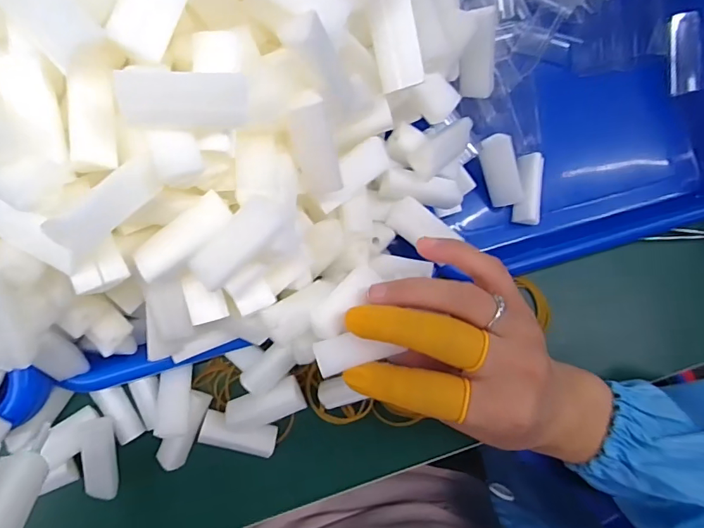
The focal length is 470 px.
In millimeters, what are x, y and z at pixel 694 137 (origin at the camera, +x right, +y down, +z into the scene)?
(257, -95, 379)

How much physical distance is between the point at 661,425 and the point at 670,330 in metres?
0.24

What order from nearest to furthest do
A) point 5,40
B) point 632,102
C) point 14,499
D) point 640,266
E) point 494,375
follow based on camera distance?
point 14,499
point 5,40
point 494,375
point 632,102
point 640,266

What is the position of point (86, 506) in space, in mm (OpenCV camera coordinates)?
(-158, 144, 265)

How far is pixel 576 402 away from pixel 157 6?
0.906 feet

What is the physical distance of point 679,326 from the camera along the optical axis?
47.1cm

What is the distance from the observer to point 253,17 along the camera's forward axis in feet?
0.68

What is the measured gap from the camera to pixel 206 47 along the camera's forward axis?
0.19 m

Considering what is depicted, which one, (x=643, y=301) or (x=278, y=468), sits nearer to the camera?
(x=278, y=468)

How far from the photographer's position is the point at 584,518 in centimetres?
37.6

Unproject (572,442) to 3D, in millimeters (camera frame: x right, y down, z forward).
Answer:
(120, 99, 265)

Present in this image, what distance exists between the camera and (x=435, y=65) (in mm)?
252

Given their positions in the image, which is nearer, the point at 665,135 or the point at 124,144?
the point at 124,144

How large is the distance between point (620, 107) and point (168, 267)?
14.32 inches

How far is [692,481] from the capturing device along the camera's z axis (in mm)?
253

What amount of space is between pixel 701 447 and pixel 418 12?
271 mm

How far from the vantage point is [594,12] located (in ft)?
1.17

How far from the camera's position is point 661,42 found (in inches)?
14.81

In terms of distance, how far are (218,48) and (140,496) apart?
0.26 meters

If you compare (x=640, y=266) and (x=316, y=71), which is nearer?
(x=316, y=71)

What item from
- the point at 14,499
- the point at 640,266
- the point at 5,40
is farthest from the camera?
the point at 640,266

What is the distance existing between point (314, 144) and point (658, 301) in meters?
0.42

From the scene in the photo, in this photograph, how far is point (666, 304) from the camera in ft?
1.54
